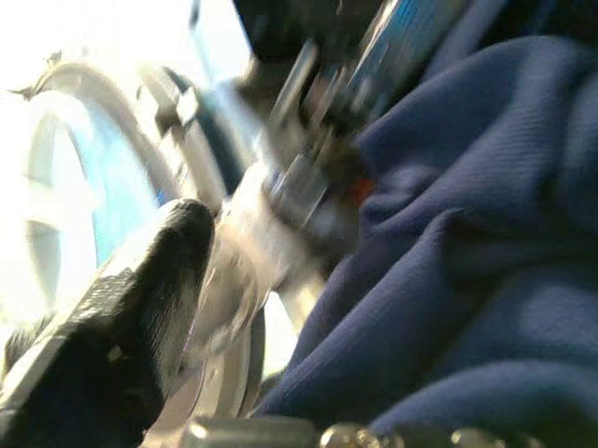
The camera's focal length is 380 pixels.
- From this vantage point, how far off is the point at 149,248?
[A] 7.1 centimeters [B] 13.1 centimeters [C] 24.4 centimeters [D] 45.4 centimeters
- A
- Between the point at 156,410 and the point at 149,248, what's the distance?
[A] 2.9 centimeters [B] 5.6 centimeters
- A
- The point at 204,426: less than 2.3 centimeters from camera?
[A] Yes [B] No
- B
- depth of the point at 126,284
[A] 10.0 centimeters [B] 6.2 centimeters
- B
